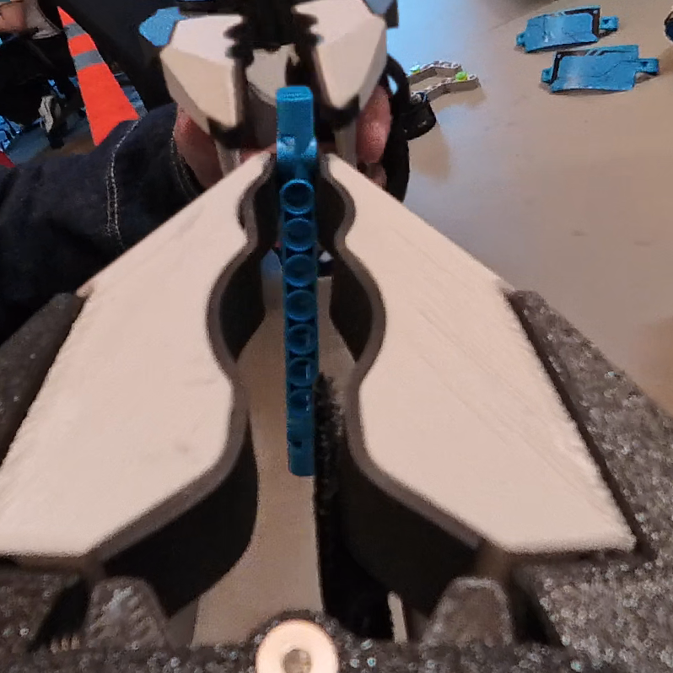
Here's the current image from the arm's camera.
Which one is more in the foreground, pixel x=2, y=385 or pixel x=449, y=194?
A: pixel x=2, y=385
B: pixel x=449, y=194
A

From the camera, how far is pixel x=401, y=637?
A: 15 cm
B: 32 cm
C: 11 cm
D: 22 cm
D

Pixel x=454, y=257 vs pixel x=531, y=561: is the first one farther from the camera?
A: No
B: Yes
B

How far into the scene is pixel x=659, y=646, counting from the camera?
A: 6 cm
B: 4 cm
A

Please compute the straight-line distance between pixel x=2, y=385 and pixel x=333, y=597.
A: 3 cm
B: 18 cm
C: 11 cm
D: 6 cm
D

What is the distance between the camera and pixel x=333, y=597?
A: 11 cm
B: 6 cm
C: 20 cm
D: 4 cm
A

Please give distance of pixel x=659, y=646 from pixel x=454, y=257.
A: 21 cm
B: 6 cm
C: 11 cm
B

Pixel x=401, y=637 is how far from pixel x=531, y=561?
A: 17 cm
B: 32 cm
A

